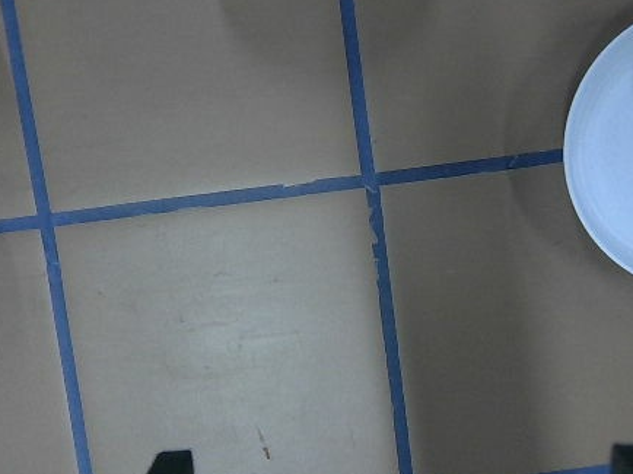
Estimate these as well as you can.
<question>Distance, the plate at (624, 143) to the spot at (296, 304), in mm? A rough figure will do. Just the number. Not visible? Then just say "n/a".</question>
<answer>264</answer>
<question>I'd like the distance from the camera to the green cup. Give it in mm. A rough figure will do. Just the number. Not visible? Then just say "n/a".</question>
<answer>n/a</answer>
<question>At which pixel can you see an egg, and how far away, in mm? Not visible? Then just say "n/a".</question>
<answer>n/a</answer>
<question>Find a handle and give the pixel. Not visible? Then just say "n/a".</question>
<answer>n/a</answer>
